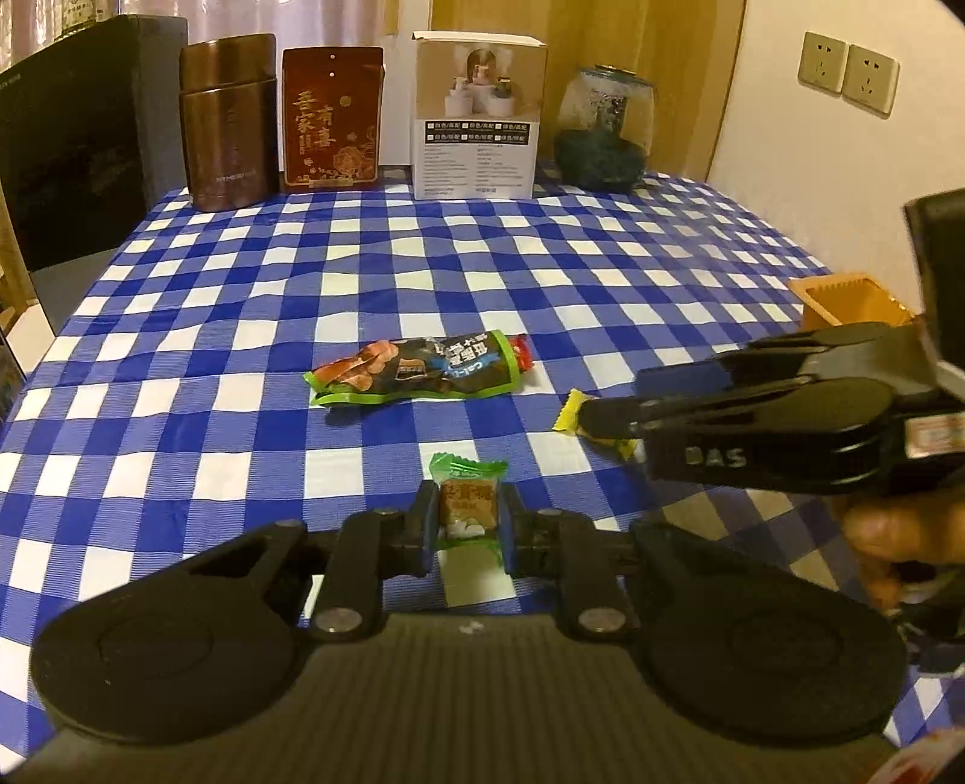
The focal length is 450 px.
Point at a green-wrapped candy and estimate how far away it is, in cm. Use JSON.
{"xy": [468, 504], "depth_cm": 13.9}
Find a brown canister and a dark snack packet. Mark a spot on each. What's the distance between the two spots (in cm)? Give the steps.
Brown canister: pixel (230, 121), depth ≈ 35.2 cm
Dark snack packet: pixel (417, 374), depth ≈ 22.4 cm
Difference in the image plane ≈ 33.6 cm
Depth difference = 35.2 - 22.4 = 12.8 cm
Straight-line distance = √(difference in the image plane² + depth difference²) = √(33.6² + 12.8²) = 36.0 cm
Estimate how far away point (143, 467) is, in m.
0.176
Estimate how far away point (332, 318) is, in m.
0.277
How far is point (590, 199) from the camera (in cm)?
47.9
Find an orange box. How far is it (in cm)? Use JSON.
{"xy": [845, 299], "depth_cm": 28.9}
